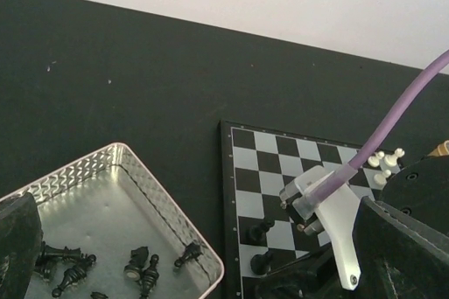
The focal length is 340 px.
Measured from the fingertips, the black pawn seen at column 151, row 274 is 25.7 cm away.
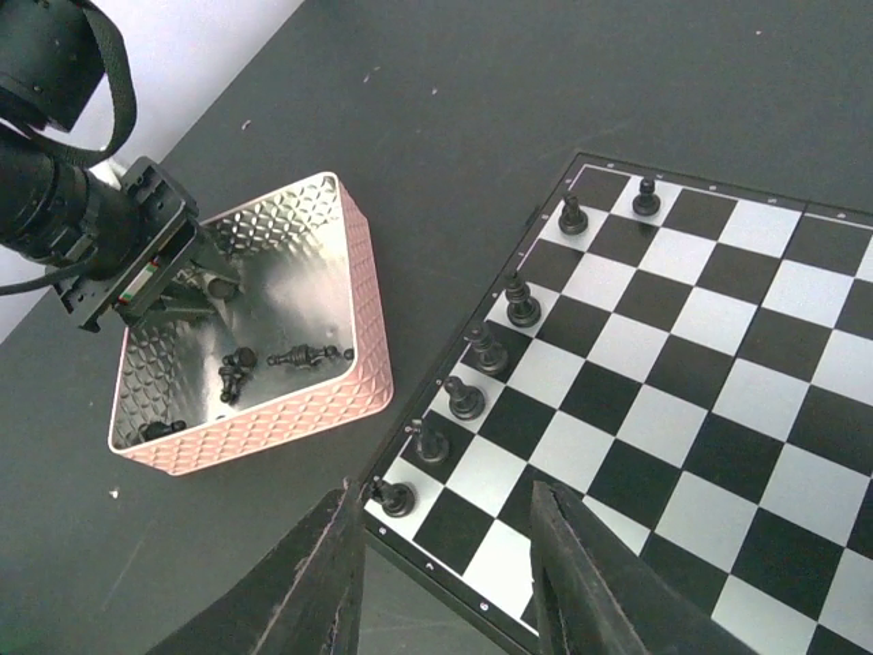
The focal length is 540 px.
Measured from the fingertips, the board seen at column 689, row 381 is 20.7 cm away.
